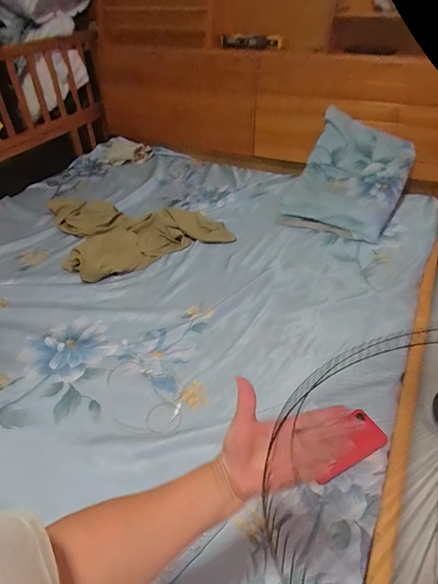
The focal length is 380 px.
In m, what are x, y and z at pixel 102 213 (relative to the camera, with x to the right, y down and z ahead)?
(-0.383, -0.260, 1.259)

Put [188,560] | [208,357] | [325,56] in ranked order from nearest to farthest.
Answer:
1. [188,560]
2. [208,357]
3. [325,56]

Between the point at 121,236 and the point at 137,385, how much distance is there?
534 mm

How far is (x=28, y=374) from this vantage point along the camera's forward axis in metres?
0.81

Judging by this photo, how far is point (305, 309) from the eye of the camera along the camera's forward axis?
95.4 centimetres

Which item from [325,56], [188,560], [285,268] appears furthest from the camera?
[325,56]

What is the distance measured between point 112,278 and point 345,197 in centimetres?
77.7

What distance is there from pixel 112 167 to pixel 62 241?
22.03 inches

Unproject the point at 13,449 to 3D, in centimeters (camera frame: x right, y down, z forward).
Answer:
(-36.5, 27.9, 67.8)

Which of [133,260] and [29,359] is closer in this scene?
[29,359]

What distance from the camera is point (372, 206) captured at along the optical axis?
1.18m

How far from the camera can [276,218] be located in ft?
4.24

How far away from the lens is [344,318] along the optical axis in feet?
3.03

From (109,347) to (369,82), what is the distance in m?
1.19

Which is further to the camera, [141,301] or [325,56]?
[325,56]

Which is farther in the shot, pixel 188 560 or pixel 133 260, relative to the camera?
pixel 133 260

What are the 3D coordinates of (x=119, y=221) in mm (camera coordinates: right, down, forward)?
(-330, -233, 1262)

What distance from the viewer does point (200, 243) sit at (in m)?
1.17

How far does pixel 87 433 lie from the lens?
2.329ft

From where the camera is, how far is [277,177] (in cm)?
153.5

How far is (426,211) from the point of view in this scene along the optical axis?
1.25 m

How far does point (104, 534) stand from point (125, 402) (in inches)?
16.93

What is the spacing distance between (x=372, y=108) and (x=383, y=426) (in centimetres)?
106.9
